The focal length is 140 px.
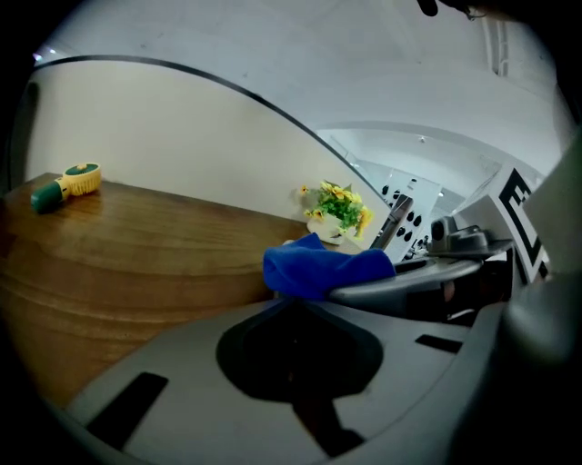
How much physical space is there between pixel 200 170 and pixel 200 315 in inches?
11.44

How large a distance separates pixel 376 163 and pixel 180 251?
4.34 metres

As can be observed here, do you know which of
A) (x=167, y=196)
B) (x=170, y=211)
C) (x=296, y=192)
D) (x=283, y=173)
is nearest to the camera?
(x=170, y=211)

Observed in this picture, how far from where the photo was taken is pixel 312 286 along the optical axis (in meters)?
0.11

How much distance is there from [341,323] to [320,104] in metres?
3.62

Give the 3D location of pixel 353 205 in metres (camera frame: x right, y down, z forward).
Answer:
(0.166, -0.070, 0.359)

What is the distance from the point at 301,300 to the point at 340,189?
0.39m

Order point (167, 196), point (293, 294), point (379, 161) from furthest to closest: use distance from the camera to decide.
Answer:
1. point (379, 161)
2. point (167, 196)
3. point (293, 294)

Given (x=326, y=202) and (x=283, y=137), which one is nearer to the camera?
(x=283, y=137)

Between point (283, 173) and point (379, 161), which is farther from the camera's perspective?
point (379, 161)

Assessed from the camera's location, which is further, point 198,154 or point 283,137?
point 283,137

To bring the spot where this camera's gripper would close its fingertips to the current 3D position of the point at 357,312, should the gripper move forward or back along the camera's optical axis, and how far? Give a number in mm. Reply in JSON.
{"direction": "back", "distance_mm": 36}

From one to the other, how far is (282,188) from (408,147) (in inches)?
149.10

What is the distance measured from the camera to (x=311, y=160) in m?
0.38

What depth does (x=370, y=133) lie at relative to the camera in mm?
2741

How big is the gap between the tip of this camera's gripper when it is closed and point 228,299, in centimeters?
7.4

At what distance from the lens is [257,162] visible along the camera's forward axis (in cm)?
31.2

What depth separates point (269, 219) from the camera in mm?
368

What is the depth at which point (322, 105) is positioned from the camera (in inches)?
89.59

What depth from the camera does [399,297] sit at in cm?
6.2

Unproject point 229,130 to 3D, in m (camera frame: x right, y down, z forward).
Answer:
(-0.138, -0.220, 0.244)

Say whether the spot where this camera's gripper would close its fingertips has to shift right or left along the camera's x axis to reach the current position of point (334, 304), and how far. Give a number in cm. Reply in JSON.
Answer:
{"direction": "right", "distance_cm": 2.3}

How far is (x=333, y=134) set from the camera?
2.93m

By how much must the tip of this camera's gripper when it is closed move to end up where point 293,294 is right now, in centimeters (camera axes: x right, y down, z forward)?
(-0.8, 0.3, 0.4)

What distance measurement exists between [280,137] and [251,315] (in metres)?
0.37

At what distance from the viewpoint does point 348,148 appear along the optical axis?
3342 mm

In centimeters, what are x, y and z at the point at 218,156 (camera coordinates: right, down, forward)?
(-16.5, -16.5, 26.1)
